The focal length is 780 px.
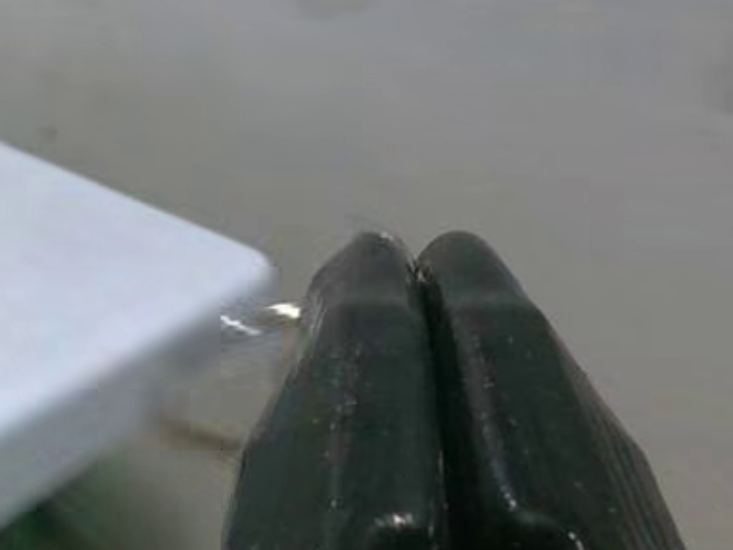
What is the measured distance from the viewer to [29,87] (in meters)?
0.815

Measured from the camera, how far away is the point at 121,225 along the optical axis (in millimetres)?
441

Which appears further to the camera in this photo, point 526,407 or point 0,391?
point 0,391

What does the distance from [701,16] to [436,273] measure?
33.7 centimetres

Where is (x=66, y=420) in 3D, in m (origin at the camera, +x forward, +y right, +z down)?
(0.305, -0.117, 0.057)

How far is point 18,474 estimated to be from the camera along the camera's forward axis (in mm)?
289

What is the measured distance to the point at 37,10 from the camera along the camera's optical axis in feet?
2.569

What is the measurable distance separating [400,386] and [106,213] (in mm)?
418

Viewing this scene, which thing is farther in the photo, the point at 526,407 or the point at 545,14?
the point at 545,14

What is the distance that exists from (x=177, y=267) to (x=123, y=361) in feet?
0.258

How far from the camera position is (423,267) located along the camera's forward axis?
0.297ft

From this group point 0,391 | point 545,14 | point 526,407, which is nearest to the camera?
point 526,407

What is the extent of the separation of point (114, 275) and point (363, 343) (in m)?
0.344

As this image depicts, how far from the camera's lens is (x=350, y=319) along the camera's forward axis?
7.4cm

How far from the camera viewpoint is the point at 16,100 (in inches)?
32.58

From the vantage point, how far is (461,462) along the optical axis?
6.3 centimetres

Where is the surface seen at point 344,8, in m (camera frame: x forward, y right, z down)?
(0.496, -0.014, -0.174)

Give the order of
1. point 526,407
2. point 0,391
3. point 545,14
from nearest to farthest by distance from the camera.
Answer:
1. point 526,407
2. point 0,391
3. point 545,14

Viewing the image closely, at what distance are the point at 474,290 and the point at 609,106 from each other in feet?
1.179

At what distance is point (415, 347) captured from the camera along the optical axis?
71 millimetres

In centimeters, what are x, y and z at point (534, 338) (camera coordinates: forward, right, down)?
(7.1, 1.5, 0.6)
